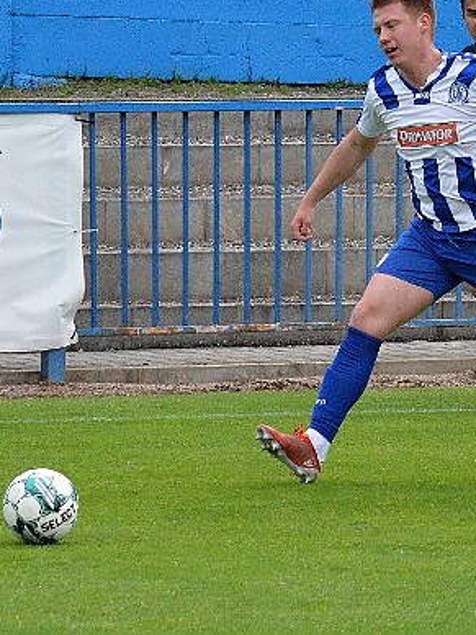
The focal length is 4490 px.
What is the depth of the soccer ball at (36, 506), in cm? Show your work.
Endpoints: (1, 506), (79, 506)
Actual size ≈ 24.4 cm
Size in the image = 79 - 1 = 78 px
Distance = focal length × actual size / size in the image = 4490 × 24.4 / 78 = 1404.6 cm
